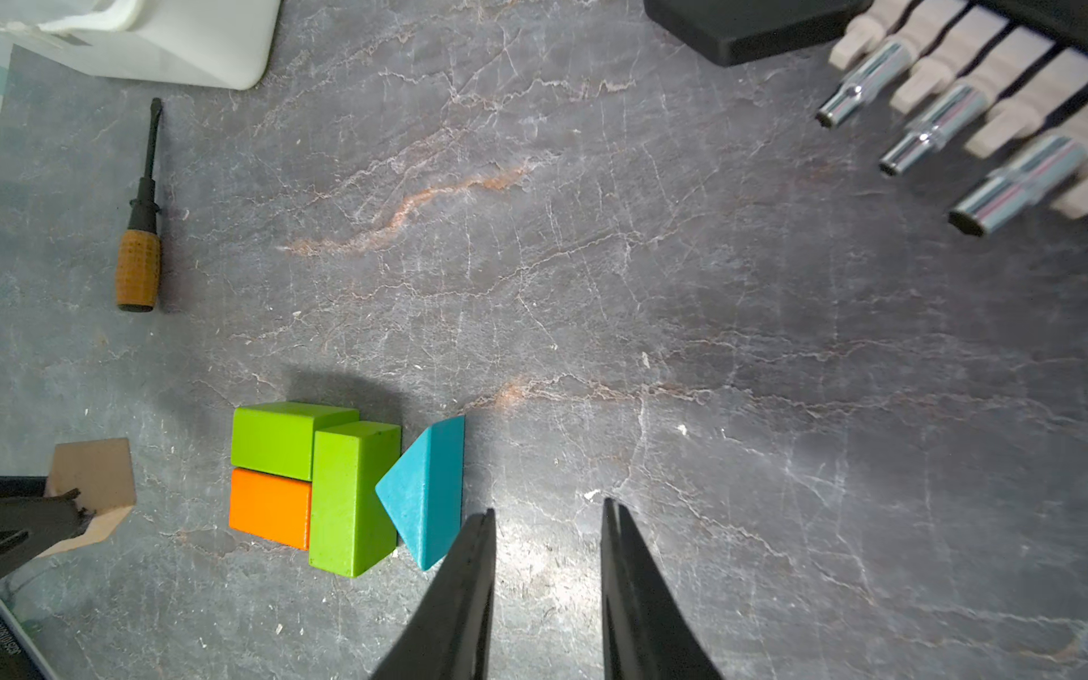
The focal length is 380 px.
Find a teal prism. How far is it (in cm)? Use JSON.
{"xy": [426, 488], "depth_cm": 16.8}
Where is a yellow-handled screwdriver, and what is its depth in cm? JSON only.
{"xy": [138, 258], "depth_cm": 28.1}
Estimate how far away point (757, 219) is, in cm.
15.4
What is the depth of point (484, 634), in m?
0.088
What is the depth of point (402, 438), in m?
0.208
